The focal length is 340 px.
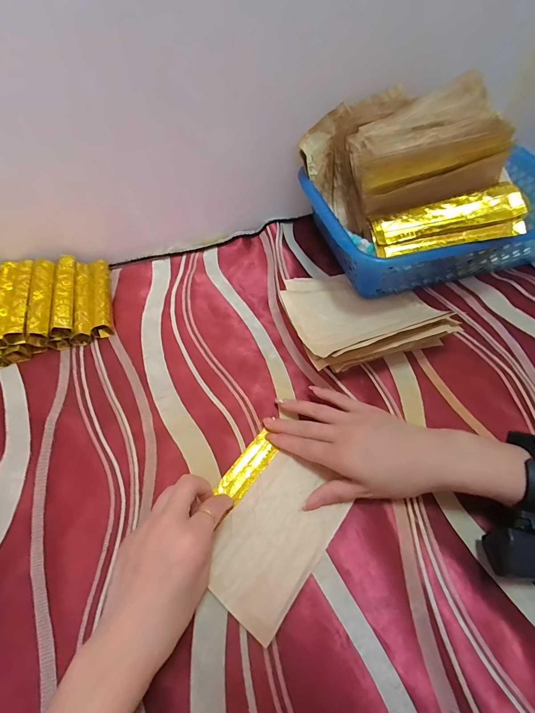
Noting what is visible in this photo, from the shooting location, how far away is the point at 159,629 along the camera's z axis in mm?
218

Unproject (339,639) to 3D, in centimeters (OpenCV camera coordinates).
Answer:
(5.4, 21.4, 25.4)

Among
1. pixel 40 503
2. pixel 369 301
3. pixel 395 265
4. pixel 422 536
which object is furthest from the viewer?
pixel 369 301

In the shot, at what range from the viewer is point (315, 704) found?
236 millimetres

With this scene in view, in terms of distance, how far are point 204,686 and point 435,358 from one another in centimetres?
35.8

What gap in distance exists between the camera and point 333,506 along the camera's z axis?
30.4 cm

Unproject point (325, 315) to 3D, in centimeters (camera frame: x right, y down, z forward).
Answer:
(7.0, -4.9, 40.8)

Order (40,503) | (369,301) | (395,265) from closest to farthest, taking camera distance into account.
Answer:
(40,503) → (395,265) → (369,301)

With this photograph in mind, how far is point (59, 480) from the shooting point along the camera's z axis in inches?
13.08

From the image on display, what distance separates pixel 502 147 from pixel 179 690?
1.814 feet

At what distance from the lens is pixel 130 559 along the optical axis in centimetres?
23.5

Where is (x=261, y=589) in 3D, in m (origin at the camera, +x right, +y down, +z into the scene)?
(-0.005, 0.186, 0.269)

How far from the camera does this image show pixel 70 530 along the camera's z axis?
30.4cm

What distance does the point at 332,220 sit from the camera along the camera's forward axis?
394mm

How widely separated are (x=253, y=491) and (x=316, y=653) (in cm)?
12.5

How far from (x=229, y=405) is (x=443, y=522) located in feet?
0.741

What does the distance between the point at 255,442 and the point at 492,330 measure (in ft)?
1.015

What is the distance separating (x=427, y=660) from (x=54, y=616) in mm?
288

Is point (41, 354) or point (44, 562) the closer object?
point (44, 562)

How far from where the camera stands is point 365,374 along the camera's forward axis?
1.226 ft

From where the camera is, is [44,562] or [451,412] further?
[451,412]

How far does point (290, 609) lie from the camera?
26.4cm

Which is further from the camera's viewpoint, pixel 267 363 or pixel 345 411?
pixel 267 363
